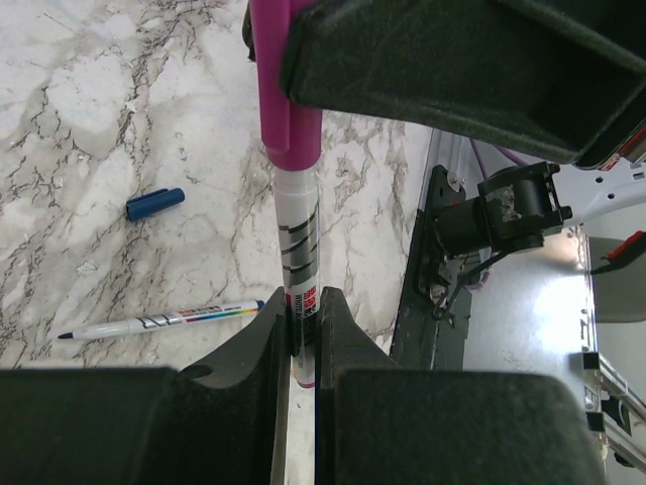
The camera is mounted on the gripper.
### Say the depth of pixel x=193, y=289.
The image puts pixel x=193, y=289 at a depth of 28.1 cm.

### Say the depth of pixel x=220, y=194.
The image puts pixel x=220, y=194 at a depth of 31.4 cm.

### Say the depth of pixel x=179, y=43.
The image puts pixel x=179, y=43 at a depth of 32.2 cm.

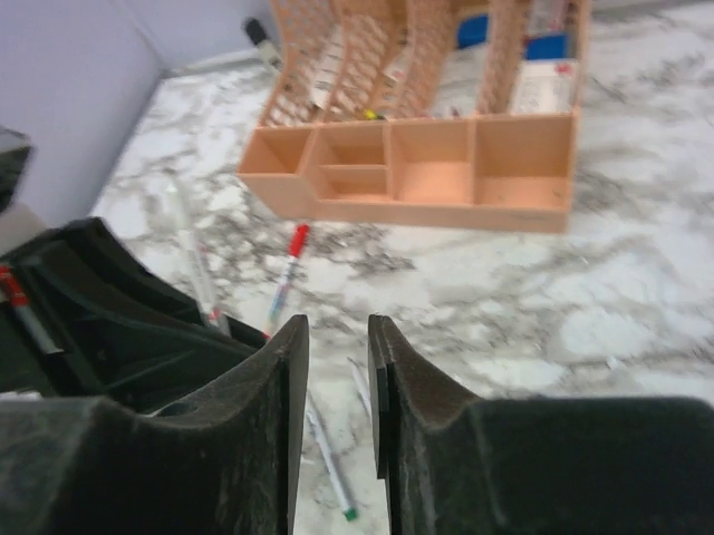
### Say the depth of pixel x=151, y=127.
The image puts pixel x=151, y=127 at a depth of 73.3 cm.

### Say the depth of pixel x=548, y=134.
The image puts pixel x=548, y=134 at a depth of 37.2 cm.

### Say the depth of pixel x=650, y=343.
The image puts pixel x=650, y=343 at a depth of 33.7 cm.

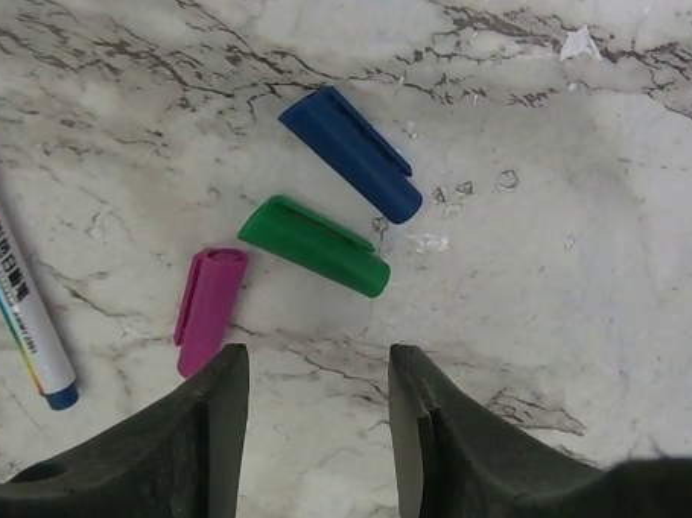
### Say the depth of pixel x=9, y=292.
The image puts pixel x=9, y=292 at a depth of 15.7 cm.

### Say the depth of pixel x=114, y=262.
The image puts pixel x=114, y=262 at a depth of 16.6 cm.

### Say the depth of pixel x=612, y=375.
The image puts pixel x=612, y=375 at a depth of 19.7 cm.

